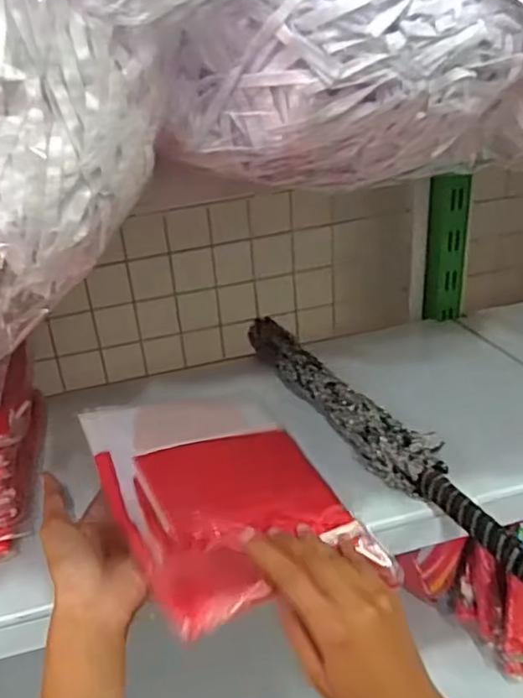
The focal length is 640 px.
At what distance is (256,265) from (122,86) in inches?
21.85

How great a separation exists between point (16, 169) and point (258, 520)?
0.324m

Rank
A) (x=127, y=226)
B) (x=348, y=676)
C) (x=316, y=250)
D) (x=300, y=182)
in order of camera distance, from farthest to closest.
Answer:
(x=316, y=250) > (x=127, y=226) > (x=348, y=676) > (x=300, y=182)

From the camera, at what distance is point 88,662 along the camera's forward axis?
1.253 feet

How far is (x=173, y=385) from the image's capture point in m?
0.731

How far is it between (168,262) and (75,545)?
403 mm

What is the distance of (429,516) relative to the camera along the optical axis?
1.650 ft

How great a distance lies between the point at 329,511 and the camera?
49.9 centimetres

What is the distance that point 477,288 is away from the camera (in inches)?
36.07

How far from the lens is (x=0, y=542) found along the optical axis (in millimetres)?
479

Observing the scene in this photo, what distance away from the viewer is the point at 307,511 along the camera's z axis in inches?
19.34

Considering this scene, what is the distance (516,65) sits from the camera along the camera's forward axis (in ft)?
0.889

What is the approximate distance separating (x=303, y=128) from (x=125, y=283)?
1.714 feet

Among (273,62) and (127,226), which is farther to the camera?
(127,226)

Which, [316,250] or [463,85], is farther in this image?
[316,250]

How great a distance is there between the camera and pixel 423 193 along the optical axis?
786 mm

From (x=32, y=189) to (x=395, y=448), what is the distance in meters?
0.383

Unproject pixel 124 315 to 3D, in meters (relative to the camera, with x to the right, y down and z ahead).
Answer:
(-0.165, -0.038, 0.764)

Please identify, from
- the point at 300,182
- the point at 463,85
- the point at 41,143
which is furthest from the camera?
the point at 300,182

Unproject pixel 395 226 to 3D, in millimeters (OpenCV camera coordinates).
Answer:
(160, -145, 803)

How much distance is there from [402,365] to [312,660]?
0.490 m

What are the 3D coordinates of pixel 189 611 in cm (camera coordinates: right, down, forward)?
(-4.2, 15.4, 36.2)
